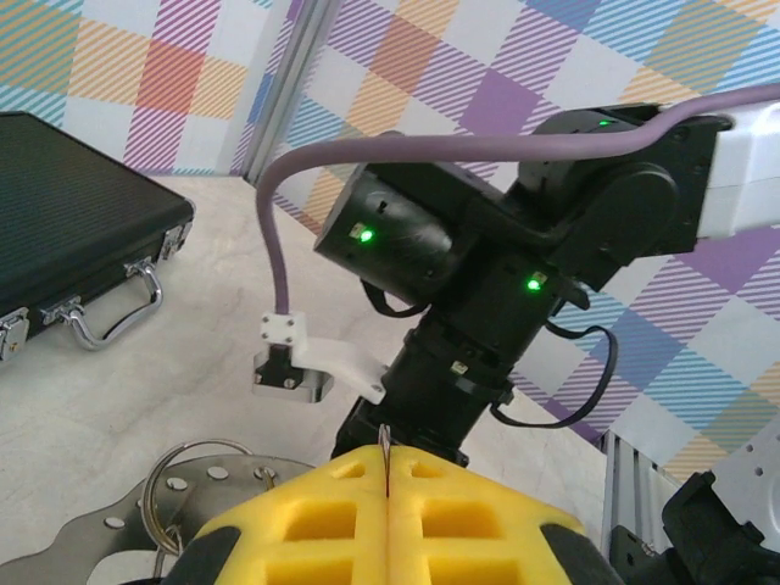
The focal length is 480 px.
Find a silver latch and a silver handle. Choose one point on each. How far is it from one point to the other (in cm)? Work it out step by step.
Silver latch: at (177, 234), depth ≈ 48.5 cm
Silver handle: at (68, 311), depth ≈ 34.9 cm
Gap in the image plane ≈ 7.6 cm
Depth gap = 48.5 − 34.9 = 13.6 cm
Distance = √(gap in the image plane² + depth gap²) = √(7.6² + 13.6²) = 15.6 cm
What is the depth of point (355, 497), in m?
0.072
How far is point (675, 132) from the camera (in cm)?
19.3
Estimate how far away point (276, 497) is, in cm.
7.2
